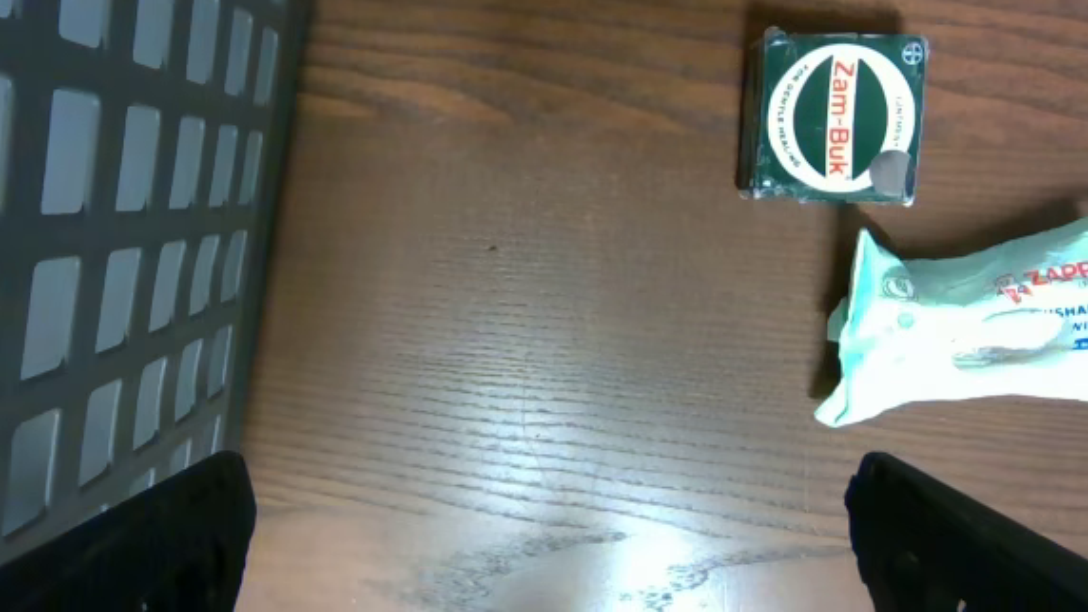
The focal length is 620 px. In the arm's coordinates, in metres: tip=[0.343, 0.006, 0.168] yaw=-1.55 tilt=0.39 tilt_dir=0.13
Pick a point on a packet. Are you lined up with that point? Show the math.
Packet: pixel (1007, 320)
Spot straight below the gripper: (561, 320)
Offset right in the picture ≈ 0.165 m
Offset up in the picture ≈ 0.009 m
Picture right, in the arm's axes = (cos(yaw), sin(yaw)) = (cos(-1.55), sin(-1.55)) = (0.021, -1.000)
Picture up, in the arm's axes = (-sin(yaw), cos(yaw)) = (1.000, 0.021)
Move = offset right · picture right + offset up · picture up = 0.165 · (0.021, -1.000) + 0.009 · (1.000, 0.021) = (0.012, -0.165) m
Target = tip + move = (0.343, 0.006) + (0.012, -0.165) = (0.355, -0.159) m
Length of the move = √(0.012² + (-0.165)²) = 0.165 m
Lined up (within 0.02 m)? 0.165 ≥ 0.02, so no
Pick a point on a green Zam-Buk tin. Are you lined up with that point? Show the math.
Green Zam-Buk tin: pixel (834, 97)
Spot straight below the gripper: (561, 320)
Offset right in the picture ≈ 0.103 m
Offset up in the picture ≈ 0.091 m
Picture right, in the arm's axes = (cos(yaw), sin(yaw)) = (cos(-1.55), sin(-1.55)) = (0.021, -1.000)
Picture up, in the arm's axes = (-sin(yaw), cos(yaw)) = (1.000, 0.021)
Move = offset right · picture right + offset up · picture up = 0.103 · (0.021, -1.000) + 0.091 · (1.000, 0.021) = (0.093, -0.101) m
Target = tip + move = (0.343, 0.006) + (0.093, -0.101) = (0.436, -0.095) m
Length of the move = √(0.093² + (-0.101)²) = 0.137 m
Lined up (within 0.02 m)? 0.137 ≥ 0.02, so no
